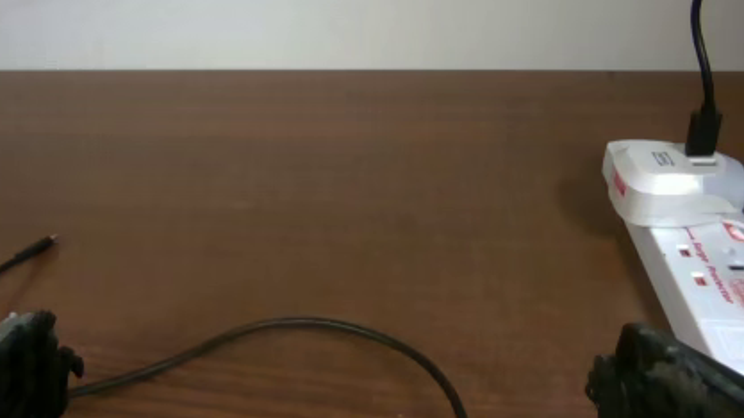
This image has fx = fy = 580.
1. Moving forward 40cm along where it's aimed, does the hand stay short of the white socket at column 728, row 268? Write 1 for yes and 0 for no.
0
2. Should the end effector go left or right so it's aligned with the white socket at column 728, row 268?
Right.
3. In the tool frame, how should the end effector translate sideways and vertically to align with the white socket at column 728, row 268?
20.8cm right, 12.3cm down.
